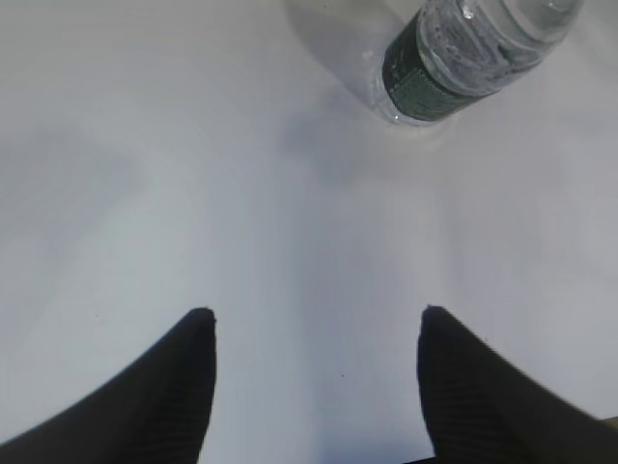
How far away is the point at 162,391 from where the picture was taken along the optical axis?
0.267 ft

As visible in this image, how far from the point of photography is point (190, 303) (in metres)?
0.28

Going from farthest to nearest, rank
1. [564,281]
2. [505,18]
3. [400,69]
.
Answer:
1. [564,281]
2. [400,69]
3. [505,18]

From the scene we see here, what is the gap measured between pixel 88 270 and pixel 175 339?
0.658ft

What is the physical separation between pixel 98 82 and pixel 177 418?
0.788ft

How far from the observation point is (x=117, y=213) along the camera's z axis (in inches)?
10.89

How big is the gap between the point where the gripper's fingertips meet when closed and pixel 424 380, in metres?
0.03

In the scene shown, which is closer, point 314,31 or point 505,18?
point 505,18

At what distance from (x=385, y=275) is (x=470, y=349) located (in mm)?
209

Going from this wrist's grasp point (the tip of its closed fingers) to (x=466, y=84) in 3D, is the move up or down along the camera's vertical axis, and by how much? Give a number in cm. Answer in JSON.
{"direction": "up", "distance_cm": 9.3}

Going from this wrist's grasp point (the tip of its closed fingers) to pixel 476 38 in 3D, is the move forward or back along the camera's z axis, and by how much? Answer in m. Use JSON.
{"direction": "forward", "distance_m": 0.077}

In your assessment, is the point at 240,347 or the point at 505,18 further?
the point at 240,347

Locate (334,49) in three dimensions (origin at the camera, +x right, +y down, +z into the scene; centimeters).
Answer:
(1.6, -10.5, 30.1)

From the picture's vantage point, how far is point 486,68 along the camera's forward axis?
0.21 meters

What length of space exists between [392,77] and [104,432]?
0.23 metres

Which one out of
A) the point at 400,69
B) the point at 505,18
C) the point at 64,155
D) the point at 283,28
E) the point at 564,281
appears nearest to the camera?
the point at 505,18

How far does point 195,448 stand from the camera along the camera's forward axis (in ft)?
0.34

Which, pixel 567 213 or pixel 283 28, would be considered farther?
pixel 567 213

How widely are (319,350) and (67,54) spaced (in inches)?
8.98

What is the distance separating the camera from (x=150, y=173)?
280mm

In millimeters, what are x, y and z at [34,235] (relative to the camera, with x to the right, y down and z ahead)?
(-154, 11, 269)

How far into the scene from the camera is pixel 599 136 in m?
0.33

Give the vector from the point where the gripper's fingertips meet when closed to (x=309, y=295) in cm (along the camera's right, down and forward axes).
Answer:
(-0.2, 1.7, 17.4)

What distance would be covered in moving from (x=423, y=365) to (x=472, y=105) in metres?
0.24

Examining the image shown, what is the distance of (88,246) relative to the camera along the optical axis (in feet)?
0.90

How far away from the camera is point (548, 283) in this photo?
0.32 meters

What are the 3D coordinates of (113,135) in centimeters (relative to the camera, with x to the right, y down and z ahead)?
(-11.3, -4.7, 27.7)
